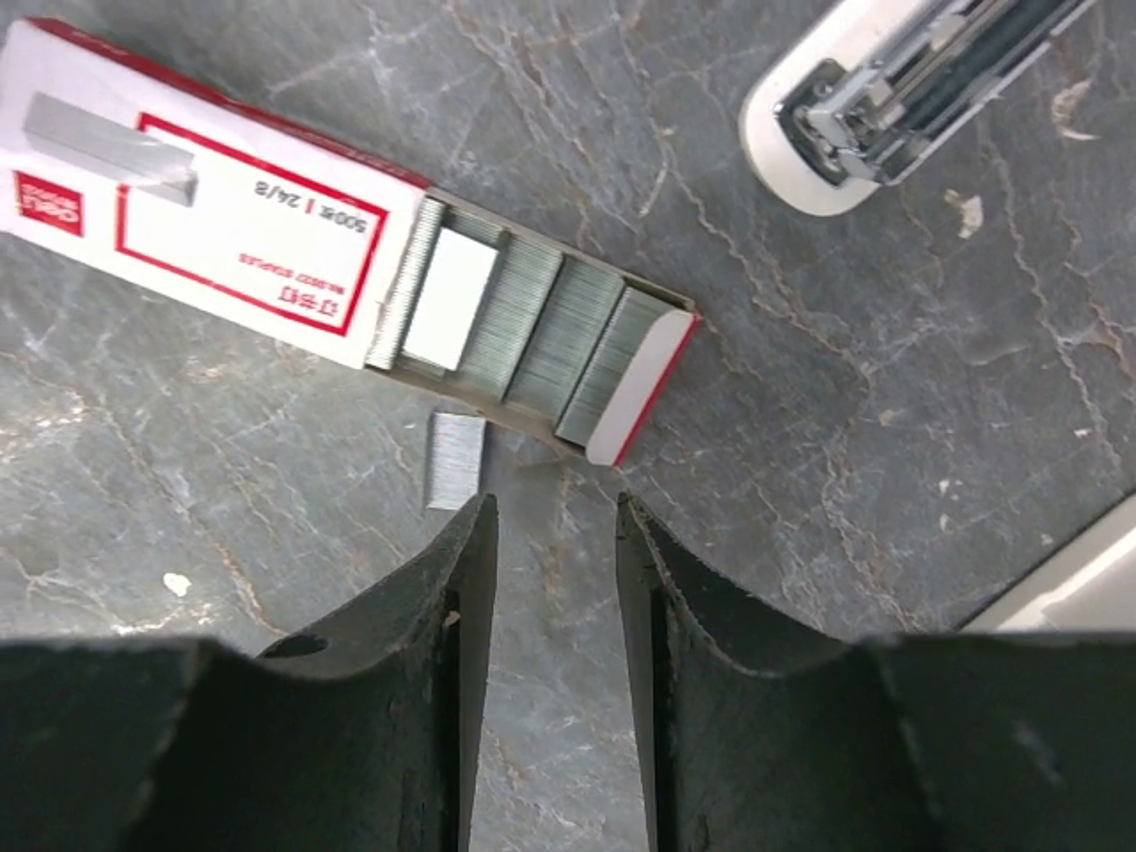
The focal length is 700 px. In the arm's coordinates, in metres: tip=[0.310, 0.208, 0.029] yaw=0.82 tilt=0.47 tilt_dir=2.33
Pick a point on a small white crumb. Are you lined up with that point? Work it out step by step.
Small white crumb: pixel (180, 584)
Where the gripper would land: (552, 475)
Gap right in the image: about -0.095 m
Gap up in the image: about -0.031 m
Image right, in the arm's axes = (cos(yaw), sin(yaw)) = (cos(0.82), sin(0.82)) = (0.682, 0.731)
Image up, in the arm's axes = (-sin(yaw), cos(yaw)) = (-0.731, 0.682)
Move = gap right * image right + gap up * image up = -0.095 * (0.682, 0.731) + (-0.031) * (-0.731, 0.682) = (-0.042, -0.091) m
New position = tip + move = (0.310, 0.208) + (-0.042, -0.091) = (0.268, 0.117) m
Length of the move = sqrt((-0.042)^2 + (-0.091)^2) = 0.100 m
Lined up (within 0.02 m)? 0.100 >= 0.02, so no
